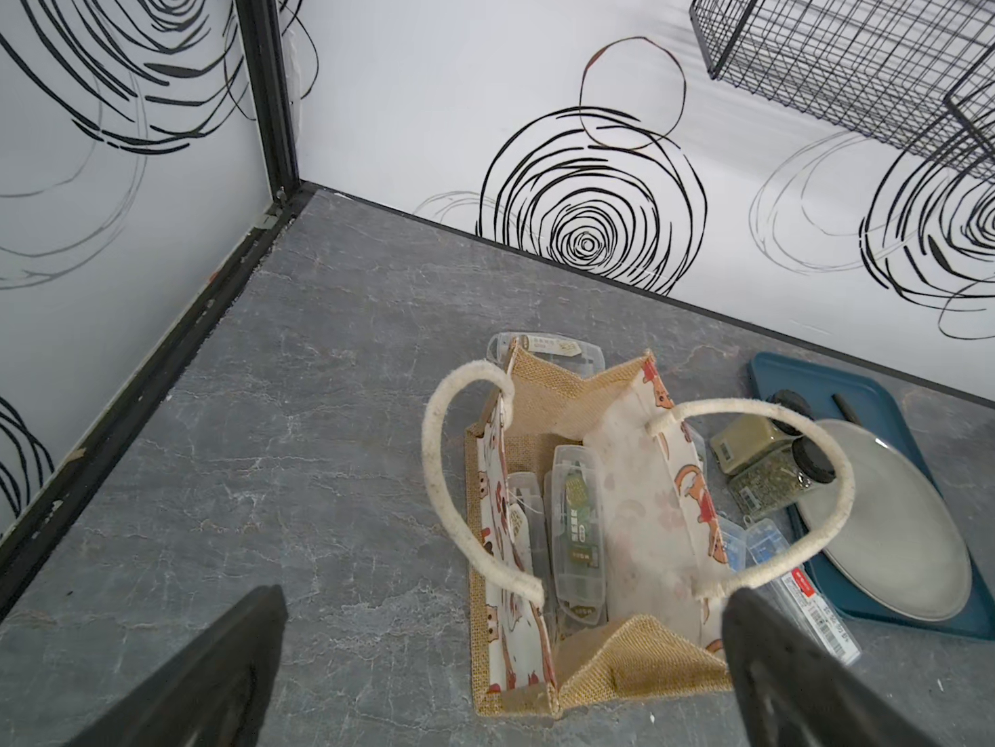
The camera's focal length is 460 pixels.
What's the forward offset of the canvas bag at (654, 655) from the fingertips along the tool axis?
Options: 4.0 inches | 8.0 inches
4.0 inches
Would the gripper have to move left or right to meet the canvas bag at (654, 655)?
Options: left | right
right
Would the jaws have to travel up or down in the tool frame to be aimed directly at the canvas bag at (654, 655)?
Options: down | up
down
